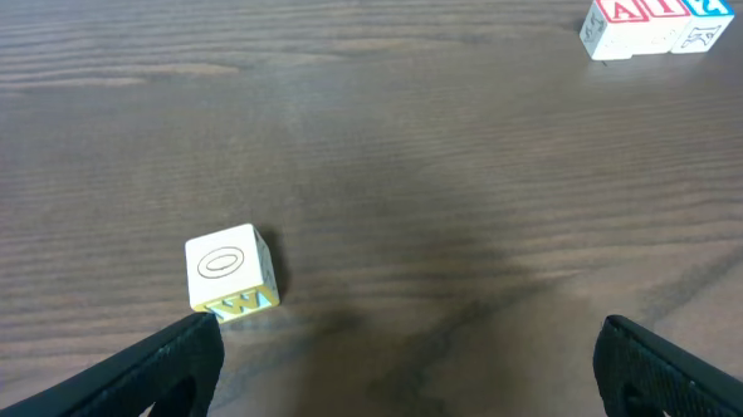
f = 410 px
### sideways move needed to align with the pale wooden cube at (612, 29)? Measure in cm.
13.8 cm right, roughly.

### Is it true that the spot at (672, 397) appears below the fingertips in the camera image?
Yes.

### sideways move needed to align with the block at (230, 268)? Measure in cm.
7.2 cm left, roughly.

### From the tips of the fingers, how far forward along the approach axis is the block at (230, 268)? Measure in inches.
2.6 in ahead.

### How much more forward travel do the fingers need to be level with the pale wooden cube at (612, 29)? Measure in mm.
219 mm more.

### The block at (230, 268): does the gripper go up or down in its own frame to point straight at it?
You'd move down.

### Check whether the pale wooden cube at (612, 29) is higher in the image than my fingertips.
Yes.

